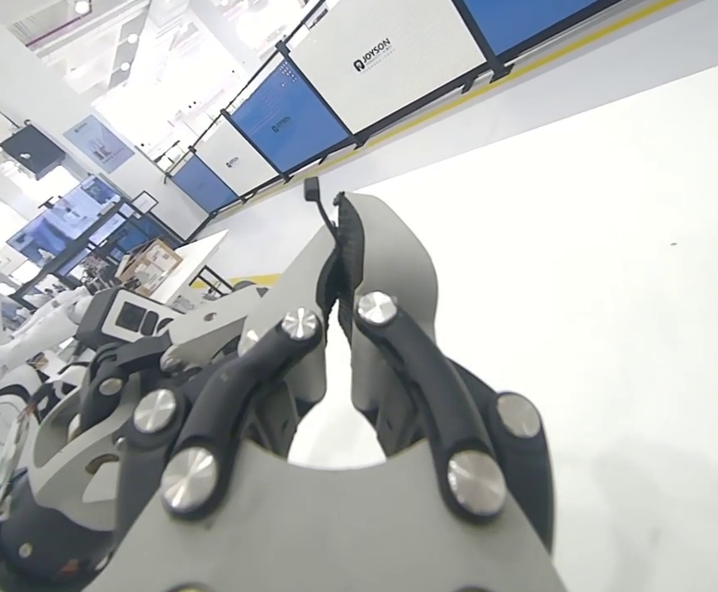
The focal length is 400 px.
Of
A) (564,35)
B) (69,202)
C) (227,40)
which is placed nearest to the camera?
(564,35)

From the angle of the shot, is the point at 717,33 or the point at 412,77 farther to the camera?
the point at 412,77

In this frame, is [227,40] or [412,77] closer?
[412,77]

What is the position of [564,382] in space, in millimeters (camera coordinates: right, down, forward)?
(135, 53, 263)

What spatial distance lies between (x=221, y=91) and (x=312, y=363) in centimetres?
572.7

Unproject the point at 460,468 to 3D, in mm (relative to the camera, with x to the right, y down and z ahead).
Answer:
(16, 26, 66)

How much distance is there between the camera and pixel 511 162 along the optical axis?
44.1 cm

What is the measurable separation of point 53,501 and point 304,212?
2652 mm

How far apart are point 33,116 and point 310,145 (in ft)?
9.97

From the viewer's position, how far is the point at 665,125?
1.058 ft

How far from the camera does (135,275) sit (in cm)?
169.7

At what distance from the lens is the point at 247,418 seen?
7.7 cm

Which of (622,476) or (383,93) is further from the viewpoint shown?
(383,93)

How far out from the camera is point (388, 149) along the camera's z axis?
2.45 meters

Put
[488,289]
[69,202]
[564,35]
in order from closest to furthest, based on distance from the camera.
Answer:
[488,289]
[564,35]
[69,202]

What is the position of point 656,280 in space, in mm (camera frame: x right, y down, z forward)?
(201, -13, 259)

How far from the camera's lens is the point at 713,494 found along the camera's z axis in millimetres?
191

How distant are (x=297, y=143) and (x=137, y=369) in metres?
3.39

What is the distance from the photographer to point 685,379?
22.1 cm

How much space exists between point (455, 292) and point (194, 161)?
4.39m

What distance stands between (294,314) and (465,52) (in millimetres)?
2576

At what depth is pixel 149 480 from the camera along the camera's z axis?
6.9 cm

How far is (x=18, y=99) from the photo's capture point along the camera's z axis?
337.7cm
